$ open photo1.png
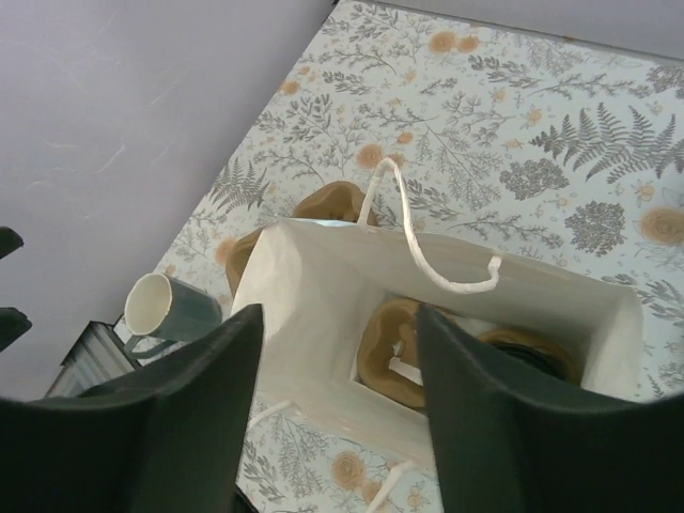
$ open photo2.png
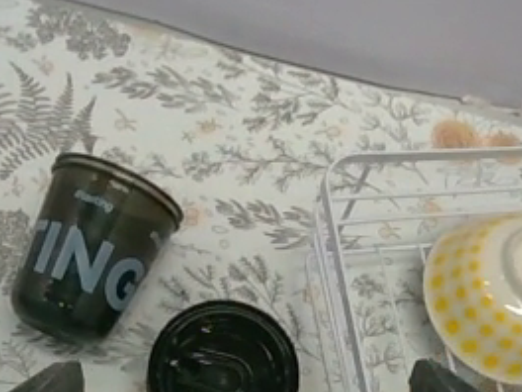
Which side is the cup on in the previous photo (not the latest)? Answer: Left
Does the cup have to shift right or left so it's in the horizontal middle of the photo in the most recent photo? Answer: Right
